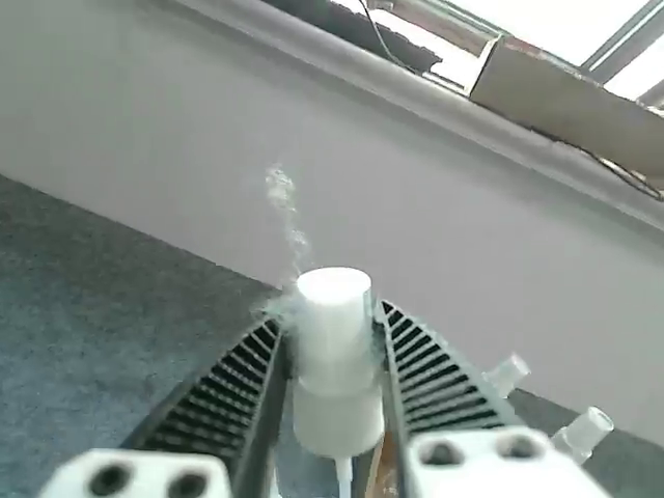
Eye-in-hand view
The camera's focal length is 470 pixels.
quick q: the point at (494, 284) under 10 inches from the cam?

no

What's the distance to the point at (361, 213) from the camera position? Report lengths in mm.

487 millimeters

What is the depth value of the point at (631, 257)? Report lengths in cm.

48.2 centimeters

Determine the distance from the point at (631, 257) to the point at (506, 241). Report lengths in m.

0.127 meters

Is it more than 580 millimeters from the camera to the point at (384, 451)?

no

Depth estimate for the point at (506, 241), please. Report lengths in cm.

48.6 centimeters

